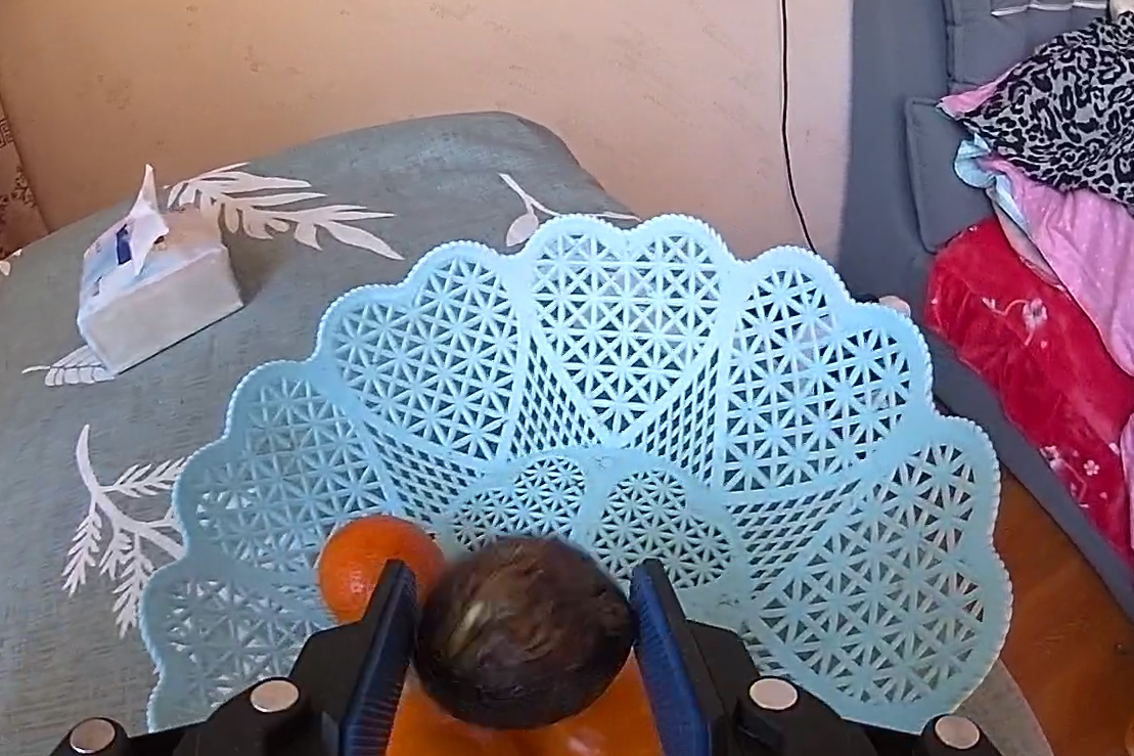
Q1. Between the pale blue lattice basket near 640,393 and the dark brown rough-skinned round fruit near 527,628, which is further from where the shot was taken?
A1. The more distant is the pale blue lattice basket.

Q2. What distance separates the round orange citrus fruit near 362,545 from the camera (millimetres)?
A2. Looks like 159 millimetres.

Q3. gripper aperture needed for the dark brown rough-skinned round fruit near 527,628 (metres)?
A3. That'd be about 0.039 metres.

